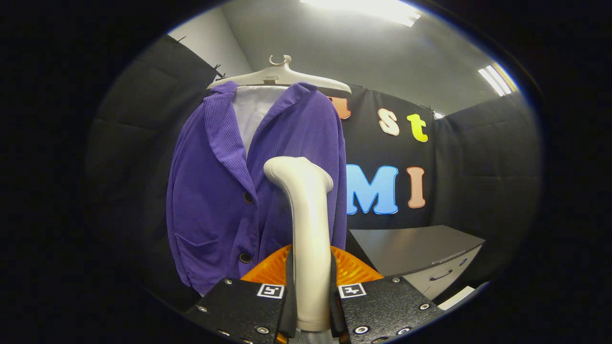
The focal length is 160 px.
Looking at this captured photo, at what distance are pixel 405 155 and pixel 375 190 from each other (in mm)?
363

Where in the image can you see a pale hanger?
(282,76)

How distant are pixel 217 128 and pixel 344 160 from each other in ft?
0.84

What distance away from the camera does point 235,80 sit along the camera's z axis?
0.30 meters

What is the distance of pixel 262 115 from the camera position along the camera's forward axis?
278 millimetres

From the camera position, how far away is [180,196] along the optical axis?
233 mm

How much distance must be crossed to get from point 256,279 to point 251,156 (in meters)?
0.22

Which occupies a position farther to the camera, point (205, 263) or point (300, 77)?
point (300, 77)

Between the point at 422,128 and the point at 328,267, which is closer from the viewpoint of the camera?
the point at 328,267

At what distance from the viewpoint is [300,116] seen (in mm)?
265

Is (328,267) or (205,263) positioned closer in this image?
(328,267)

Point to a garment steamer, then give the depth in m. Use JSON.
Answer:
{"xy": [308, 229], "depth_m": 0.118}

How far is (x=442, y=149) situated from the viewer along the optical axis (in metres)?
0.87

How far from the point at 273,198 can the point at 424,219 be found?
1.04 m

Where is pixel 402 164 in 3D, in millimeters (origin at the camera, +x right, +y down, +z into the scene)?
(573, -100, 861)

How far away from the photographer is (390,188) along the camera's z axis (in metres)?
0.83

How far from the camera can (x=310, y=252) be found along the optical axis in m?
0.10

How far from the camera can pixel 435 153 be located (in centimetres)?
90.7

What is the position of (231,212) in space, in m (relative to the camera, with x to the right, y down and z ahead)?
(-0.137, 0.069, 0.239)

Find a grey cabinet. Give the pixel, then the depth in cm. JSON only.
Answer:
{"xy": [420, 257], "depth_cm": 28.8}
